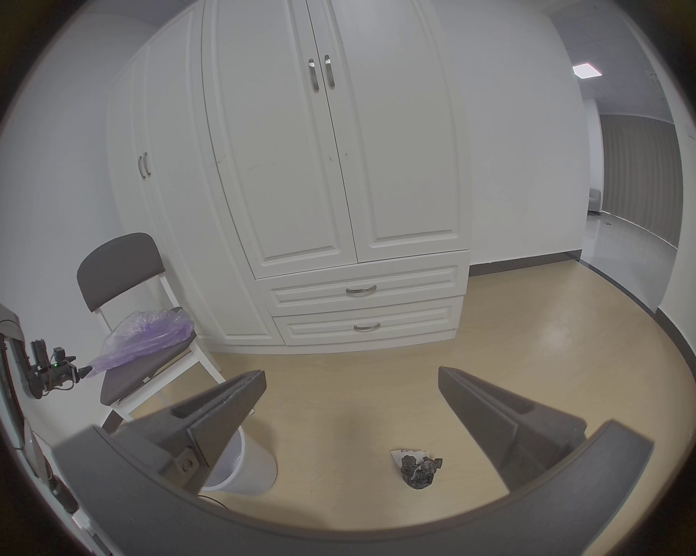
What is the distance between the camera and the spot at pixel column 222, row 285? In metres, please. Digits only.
0.70

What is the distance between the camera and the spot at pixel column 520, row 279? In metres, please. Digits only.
1.07

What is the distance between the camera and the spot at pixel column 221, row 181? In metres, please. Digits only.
0.51

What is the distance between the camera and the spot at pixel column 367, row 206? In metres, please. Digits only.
0.54

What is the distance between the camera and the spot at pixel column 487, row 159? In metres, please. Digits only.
0.85

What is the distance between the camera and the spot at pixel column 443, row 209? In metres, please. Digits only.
0.53

